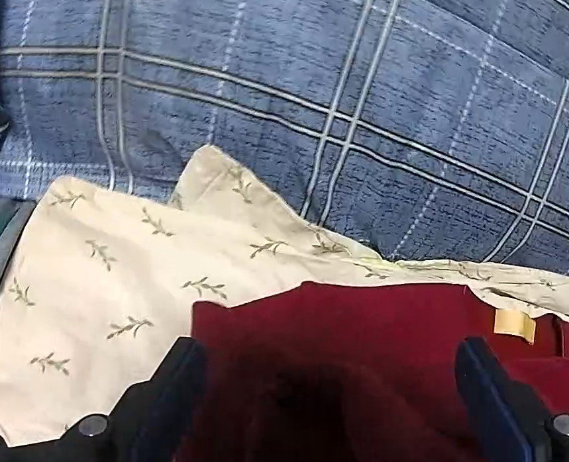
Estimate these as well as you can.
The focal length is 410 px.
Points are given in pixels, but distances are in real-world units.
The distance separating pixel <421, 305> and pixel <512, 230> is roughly 10 centimeters.
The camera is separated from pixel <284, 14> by 21 centimeters.
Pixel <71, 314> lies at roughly 20 centimeters from the camera.
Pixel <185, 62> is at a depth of 22 centimeters.
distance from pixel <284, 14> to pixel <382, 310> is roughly 18 centimeters
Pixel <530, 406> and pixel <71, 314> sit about 21 centimeters from each other.
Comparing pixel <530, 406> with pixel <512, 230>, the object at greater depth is pixel <512, 230>.
